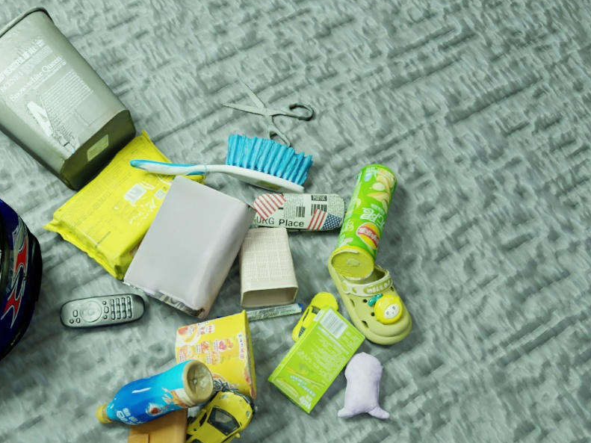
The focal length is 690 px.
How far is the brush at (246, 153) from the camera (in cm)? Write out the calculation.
Edge pixels: (130, 161), (303, 187)
True size across the line of sight ~ 29.9 cm
Size in pixels = sqrt((303 - 130)**2 + (187 - 161)**2) = 175 px
Distance from the camera = focal length * true size / size in pixels = 690 * 29.9 / 175 = 117.9 cm
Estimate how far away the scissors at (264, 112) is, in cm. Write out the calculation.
Edge pixels: (239, 82), (314, 112)
True size across the line of sight ~ 15.0 cm
Size in pixels = sqrt((314 - 239)**2 + (112 - 82)**2) = 81 px
Distance from the camera = focal length * true size / size in pixels = 690 * 15.0 / 81 = 127.8 cm
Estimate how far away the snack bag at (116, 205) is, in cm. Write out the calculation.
Edge pixels: (156, 146), (81, 251)
True size across the line of sight ~ 21.7 cm
Size in pixels = sqrt((156 - 81)**2 + (251 - 146)**2) = 129 px
Distance from the camera = focal length * true size / size in pixels = 690 * 21.7 / 129 = 116.1 cm
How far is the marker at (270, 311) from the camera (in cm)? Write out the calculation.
Edge pixels: (246, 316), (303, 307)
True size across the line of sight ~ 9.6 cm
Size in pixels = sqrt((303 - 246)**2 + (316 - 307)**2) = 58 px
Distance from the camera = focal length * true size / size in pixels = 690 * 9.6 / 58 = 114.2 cm
